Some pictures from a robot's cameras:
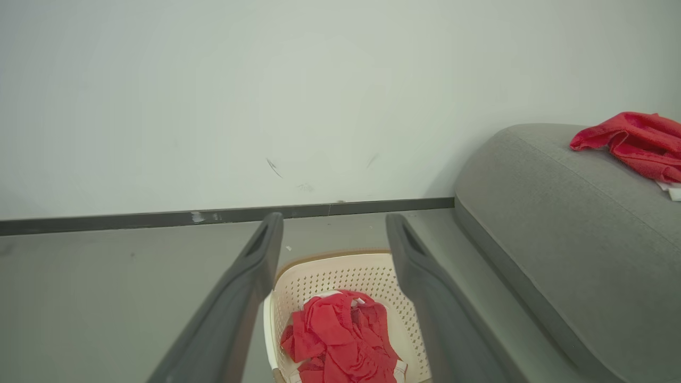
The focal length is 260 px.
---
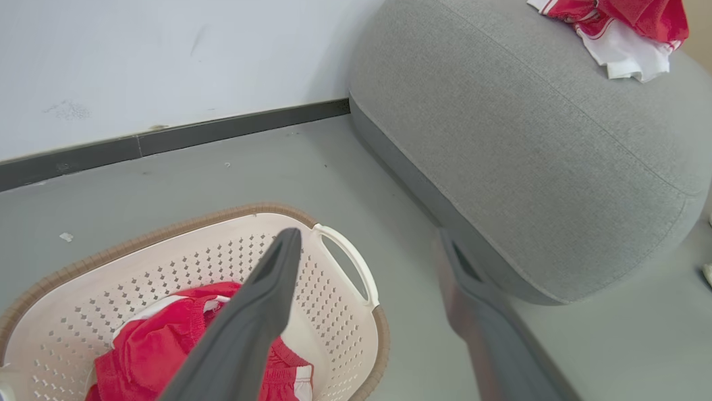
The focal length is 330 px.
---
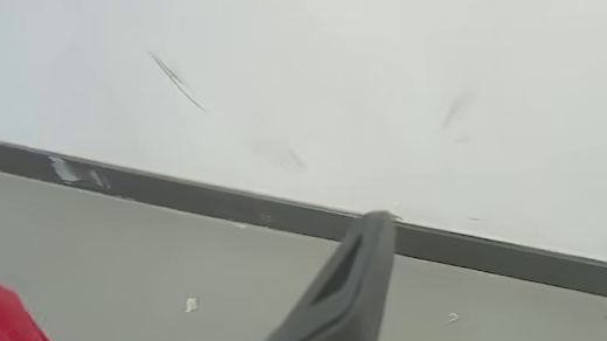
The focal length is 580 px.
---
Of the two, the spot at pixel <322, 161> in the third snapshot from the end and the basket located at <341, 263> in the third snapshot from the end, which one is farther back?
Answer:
the spot at pixel <322, 161> in the third snapshot from the end
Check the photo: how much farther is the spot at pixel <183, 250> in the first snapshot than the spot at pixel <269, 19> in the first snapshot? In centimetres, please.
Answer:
16.8 centimetres
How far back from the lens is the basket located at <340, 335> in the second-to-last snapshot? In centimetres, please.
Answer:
38.5 centimetres
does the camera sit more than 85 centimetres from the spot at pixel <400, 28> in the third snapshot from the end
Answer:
no
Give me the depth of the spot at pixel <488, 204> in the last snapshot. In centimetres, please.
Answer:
48.8 centimetres
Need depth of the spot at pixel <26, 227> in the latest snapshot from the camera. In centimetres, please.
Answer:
71.2 centimetres
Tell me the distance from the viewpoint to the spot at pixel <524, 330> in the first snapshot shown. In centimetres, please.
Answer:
56.4 centimetres
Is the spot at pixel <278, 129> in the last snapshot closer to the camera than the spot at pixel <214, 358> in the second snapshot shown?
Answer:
no
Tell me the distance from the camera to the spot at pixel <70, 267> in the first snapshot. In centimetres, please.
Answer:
53.0 centimetres
